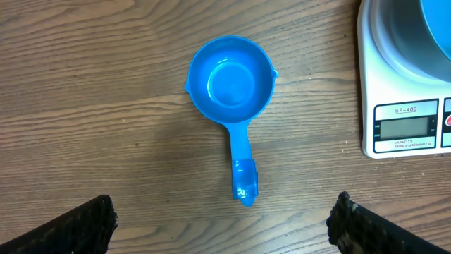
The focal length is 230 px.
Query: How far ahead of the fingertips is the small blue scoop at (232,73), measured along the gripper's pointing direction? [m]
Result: Roughly 0.198 metres.
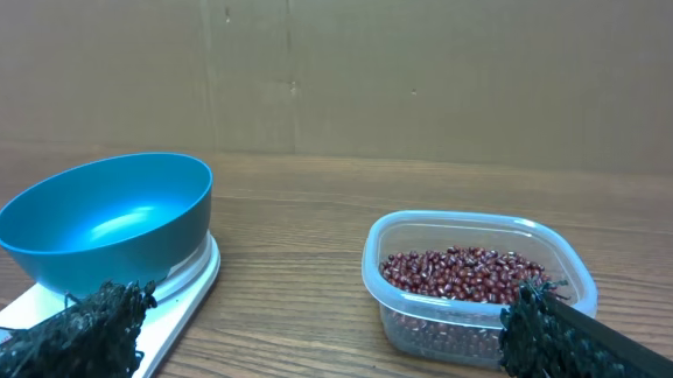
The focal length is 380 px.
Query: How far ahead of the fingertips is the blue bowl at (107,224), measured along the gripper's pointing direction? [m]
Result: Roughly 0.251 metres.
